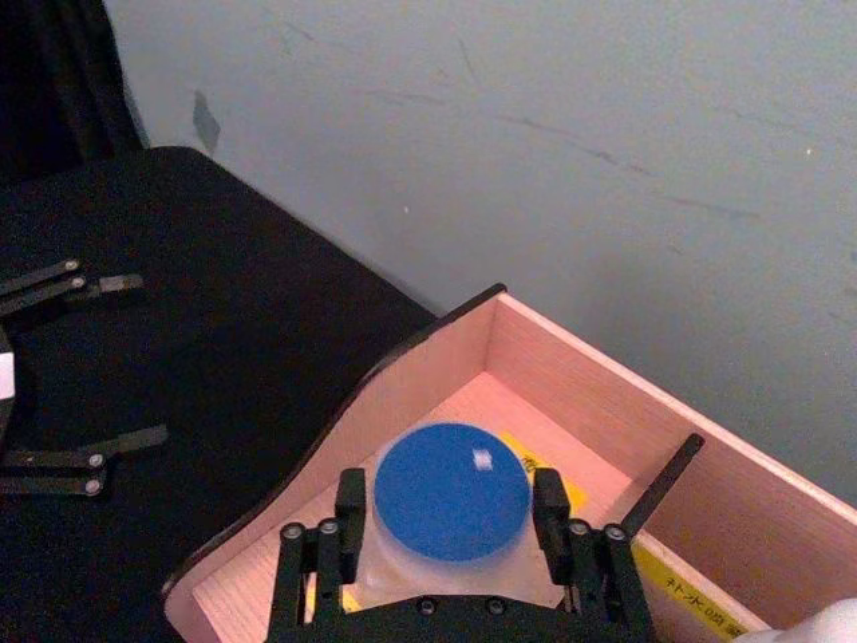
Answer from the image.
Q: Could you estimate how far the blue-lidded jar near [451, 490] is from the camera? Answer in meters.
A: 0.152 m.
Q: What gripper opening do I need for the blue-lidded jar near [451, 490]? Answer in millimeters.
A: 45 mm.
